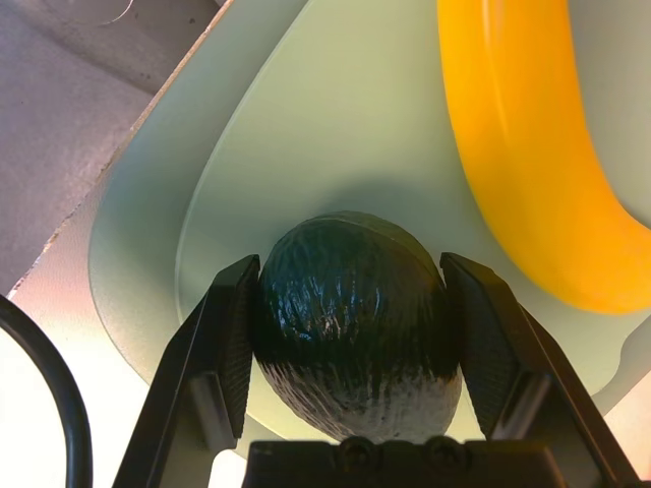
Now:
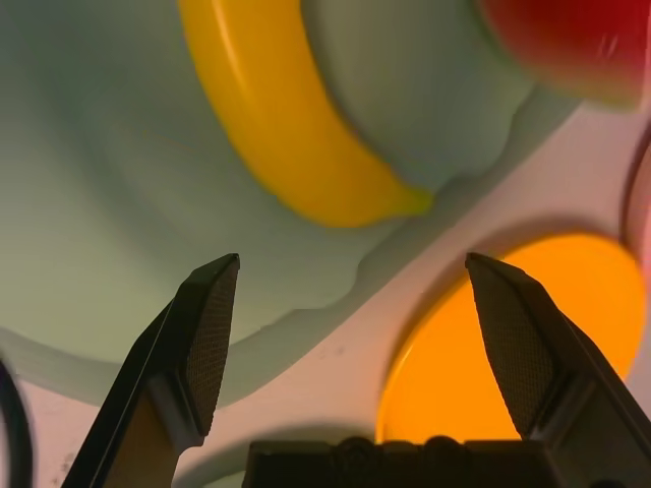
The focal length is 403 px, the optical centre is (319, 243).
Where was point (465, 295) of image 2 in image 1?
out of view
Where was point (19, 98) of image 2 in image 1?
[280, 237]
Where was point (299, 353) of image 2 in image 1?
hidden
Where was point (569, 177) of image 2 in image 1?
out of view
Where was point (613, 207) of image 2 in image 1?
out of view
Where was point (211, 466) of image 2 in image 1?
out of view
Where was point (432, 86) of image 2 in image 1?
out of view
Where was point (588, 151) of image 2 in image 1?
out of view
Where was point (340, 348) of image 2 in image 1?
hidden
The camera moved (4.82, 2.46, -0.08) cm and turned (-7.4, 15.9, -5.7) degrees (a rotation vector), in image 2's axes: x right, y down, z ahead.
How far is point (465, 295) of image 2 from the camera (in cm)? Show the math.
Match in image 1: out of view, so can't triangulate
Estimated depth: about 21.4 cm
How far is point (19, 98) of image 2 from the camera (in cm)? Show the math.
Match in image 1: (280, 237)
Lens distortion: small
Corrected for the turn = (280, 237) rotated by (7.4, -15.9, 5.7) degrees = (163, 172)
Parallax in x = 163 - 19 = 144 px
Pixels from centre = 163 - 319 = -156 px
Depth = (focal length * move right - pixels from centre * move ahead) / parallax = (403 * 4.82 - (-156) * (-0.08)) / 144 = (1942.46 - 12.48) / 144 = 1929.98 / 144 = 13.4 cm
